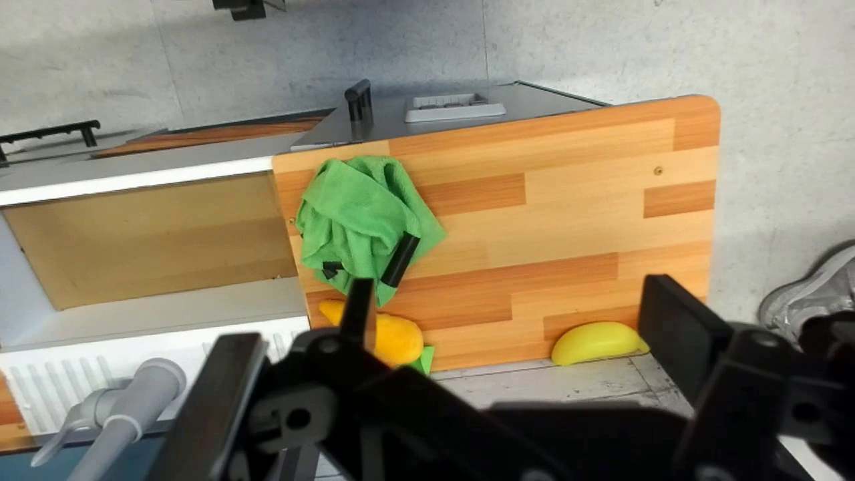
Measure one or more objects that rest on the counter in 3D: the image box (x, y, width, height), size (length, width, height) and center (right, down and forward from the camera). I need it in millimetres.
1. green cloth: [295, 156, 151, 150], [127, 116, 54], [-58, -11, 428] mm
2. yellow toy banana: [551, 321, 99, 44], [92, 34, 20], [169, 98, 484] mm

